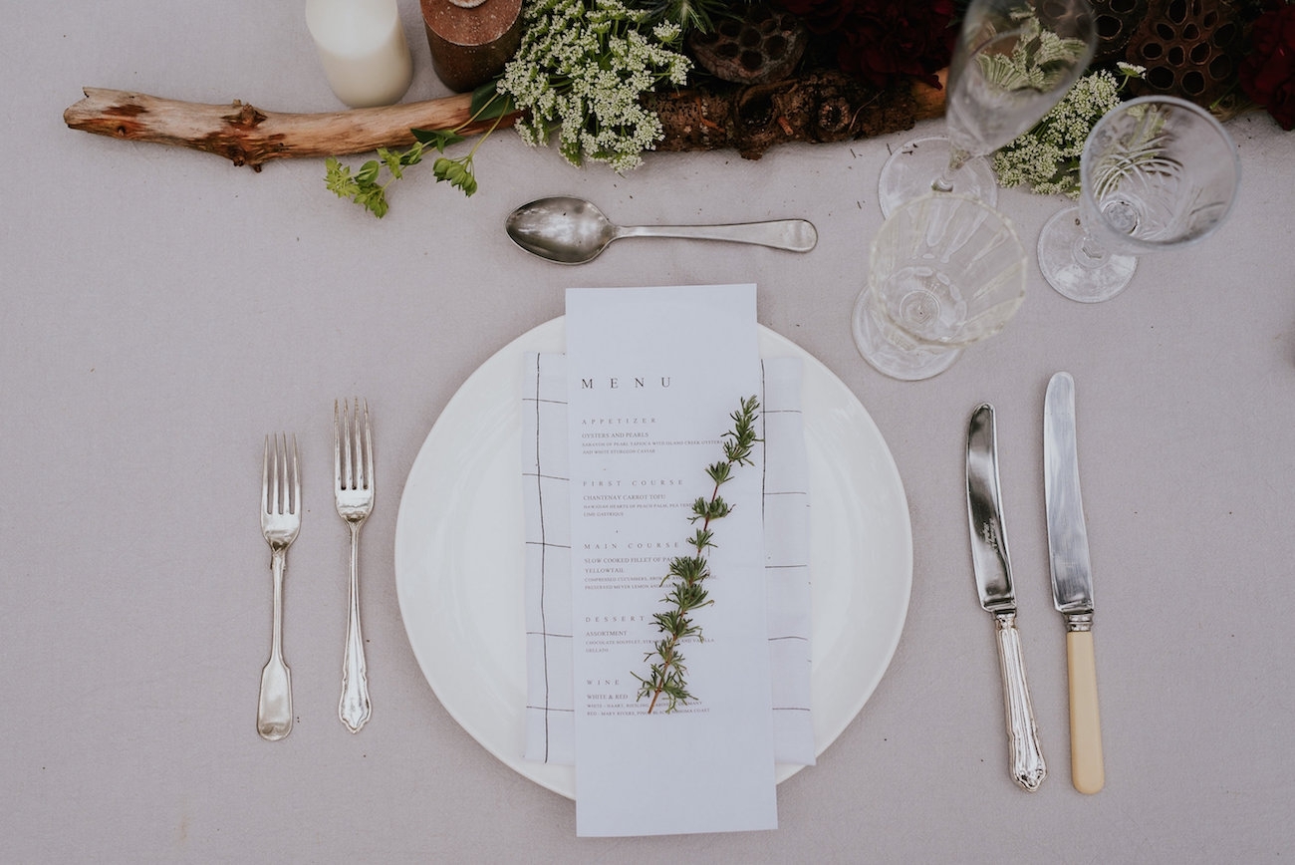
How far off is the white dinner plate at [492, 567] from whoever took this picture? Round it.

23 inches

please estimate depth for the paper menu card at [633, 541]
Round it.

23 inches

What's the depth of the tree bark piece at [452, 112] in this frame? Round it.

24 inches

How far back from the lens is the spot at [283, 2]? Round it.

25 inches

Length of the straight line joining the white dinner plate at [492, 567] and the paper menu card at [633, 541]? Round it.

3 inches

I want to know how far the silver fork at [354, 517] is from the camera. Round it.

23 inches

